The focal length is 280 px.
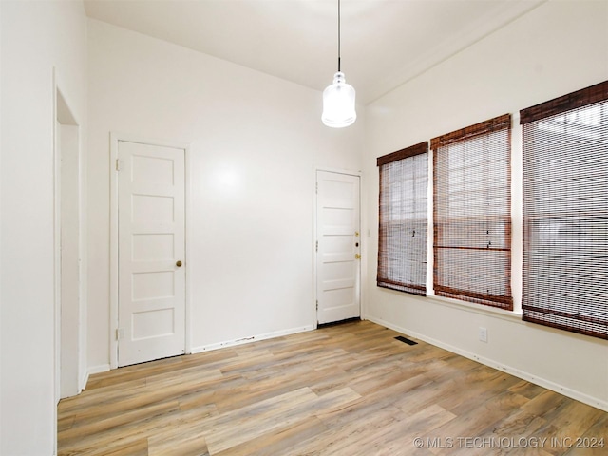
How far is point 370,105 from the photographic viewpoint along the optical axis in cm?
418

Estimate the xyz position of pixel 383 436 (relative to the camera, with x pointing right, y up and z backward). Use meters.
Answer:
(0.50, -1.32, -1.79)

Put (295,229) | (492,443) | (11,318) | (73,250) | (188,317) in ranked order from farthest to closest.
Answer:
(295,229) → (188,317) → (73,250) → (492,443) → (11,318)

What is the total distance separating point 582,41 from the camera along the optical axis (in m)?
2.15

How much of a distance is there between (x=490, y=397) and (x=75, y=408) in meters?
3.11

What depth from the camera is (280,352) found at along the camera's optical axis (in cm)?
304

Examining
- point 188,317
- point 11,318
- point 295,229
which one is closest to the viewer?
point 11,318

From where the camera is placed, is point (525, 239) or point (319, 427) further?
point (525, 239)

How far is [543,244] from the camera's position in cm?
231

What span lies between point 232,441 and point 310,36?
3482mm

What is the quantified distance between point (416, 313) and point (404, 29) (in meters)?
3.10

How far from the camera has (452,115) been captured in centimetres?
307

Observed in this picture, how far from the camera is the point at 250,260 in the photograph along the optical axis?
11.0 feet

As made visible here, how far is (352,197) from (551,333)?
2.62 m

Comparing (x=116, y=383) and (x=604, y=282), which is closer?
(x=604, y=282)

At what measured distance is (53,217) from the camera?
1.57 meters

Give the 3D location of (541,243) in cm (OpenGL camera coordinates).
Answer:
(196, -13, -233)

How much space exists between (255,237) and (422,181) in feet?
6.91

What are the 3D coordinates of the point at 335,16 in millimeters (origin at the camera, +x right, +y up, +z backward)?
(291, 1935, -2584)

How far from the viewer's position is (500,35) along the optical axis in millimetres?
2637

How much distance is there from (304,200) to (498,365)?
2.68m

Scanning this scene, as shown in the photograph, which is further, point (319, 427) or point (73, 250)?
point (73, 250)

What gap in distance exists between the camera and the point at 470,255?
285 cm
